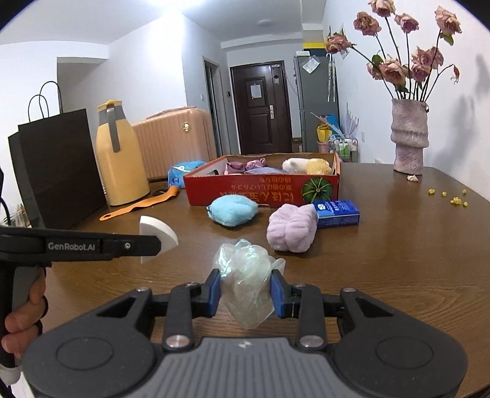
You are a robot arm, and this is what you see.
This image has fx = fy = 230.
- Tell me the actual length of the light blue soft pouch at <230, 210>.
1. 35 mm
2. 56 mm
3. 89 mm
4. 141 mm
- 3
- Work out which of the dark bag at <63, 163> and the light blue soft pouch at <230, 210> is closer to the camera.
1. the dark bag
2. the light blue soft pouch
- 2
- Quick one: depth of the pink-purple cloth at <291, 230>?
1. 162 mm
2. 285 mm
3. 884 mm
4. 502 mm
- 2
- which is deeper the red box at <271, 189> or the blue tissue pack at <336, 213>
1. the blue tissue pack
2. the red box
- 2
